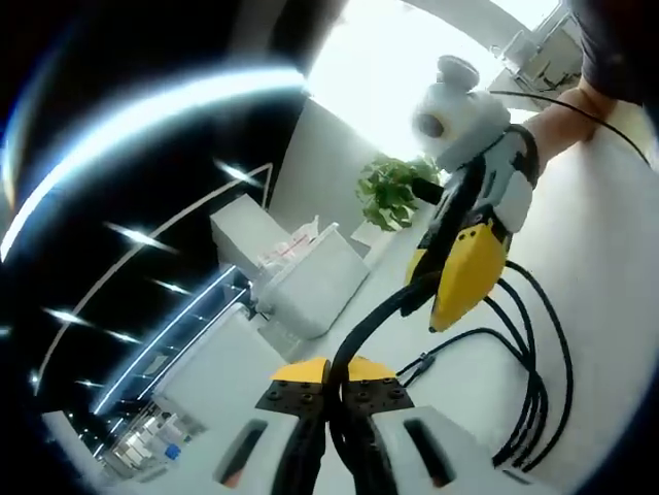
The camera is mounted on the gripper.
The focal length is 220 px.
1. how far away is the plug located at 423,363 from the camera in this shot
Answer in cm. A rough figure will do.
about 20 cm
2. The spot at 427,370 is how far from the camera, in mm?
about 194 mm
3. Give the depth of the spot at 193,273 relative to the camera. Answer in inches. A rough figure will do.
about 140 in
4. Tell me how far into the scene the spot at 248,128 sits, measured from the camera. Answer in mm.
about 2307 mm
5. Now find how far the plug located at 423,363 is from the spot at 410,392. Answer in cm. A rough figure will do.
about 4 cm
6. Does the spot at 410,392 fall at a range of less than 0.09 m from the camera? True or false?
false
